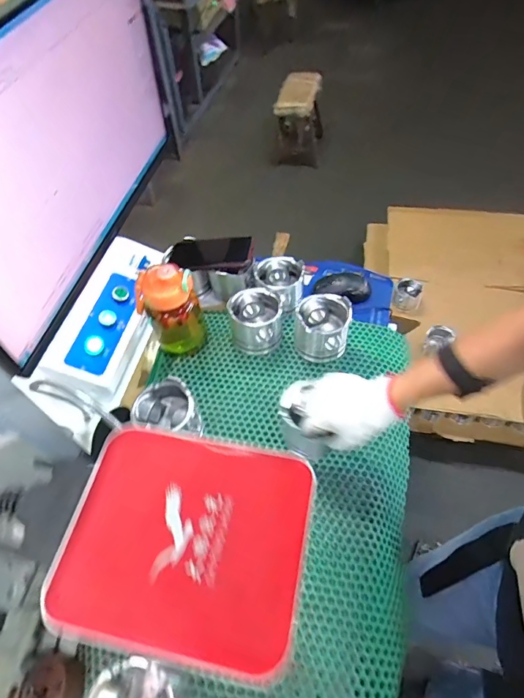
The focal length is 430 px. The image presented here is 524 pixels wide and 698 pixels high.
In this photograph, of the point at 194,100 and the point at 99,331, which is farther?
the point at 194,100

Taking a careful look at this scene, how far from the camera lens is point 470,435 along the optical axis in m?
1.362

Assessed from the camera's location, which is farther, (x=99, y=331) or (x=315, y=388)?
(x=99, y=331)

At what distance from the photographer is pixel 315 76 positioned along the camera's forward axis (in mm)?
2261

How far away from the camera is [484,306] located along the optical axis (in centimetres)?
170.1

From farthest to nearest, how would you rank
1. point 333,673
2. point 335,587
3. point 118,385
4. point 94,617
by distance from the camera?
1. point 118,385
2. point 335,587
3. point 333,673
4. point 94,617

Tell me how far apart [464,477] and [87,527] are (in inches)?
57.21

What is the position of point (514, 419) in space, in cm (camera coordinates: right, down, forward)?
(76.7, 21.4, 130.4)

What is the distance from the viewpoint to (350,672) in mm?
502

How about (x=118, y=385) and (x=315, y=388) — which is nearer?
(x=315, y=388)

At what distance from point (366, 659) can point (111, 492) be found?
455mm

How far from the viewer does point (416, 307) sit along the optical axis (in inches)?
61.80

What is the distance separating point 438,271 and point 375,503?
4.305 feet

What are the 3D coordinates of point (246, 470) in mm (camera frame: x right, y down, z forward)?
(-8, 65, 229)

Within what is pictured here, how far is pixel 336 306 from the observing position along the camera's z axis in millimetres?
748

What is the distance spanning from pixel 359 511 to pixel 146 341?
0.465 m

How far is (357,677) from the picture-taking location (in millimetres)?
500

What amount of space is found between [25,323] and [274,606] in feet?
1.374

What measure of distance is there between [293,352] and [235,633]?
1.927 feet

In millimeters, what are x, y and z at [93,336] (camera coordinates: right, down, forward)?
(-299, -21, 761)

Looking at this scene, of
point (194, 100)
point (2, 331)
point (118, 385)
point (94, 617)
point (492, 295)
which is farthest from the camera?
point (194, 100)

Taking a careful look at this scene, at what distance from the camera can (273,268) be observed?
32.67 inches

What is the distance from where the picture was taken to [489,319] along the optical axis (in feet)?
5.636
